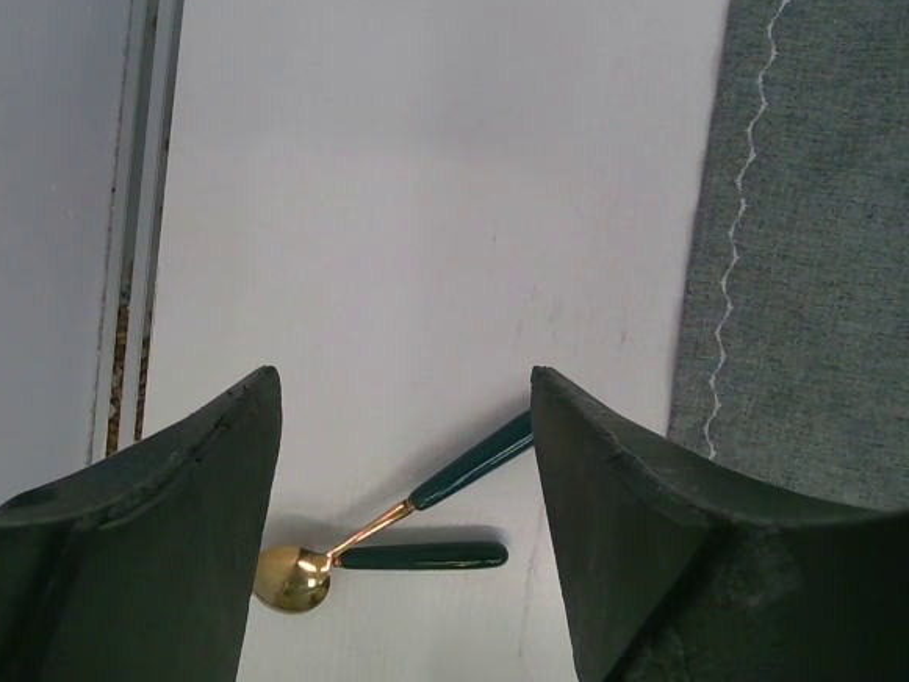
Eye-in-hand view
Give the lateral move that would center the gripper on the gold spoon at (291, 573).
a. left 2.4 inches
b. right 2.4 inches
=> a. left 2.4 inches
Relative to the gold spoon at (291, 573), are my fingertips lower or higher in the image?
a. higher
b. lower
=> a. higher
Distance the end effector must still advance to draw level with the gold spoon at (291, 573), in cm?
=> 1.5 centimetres
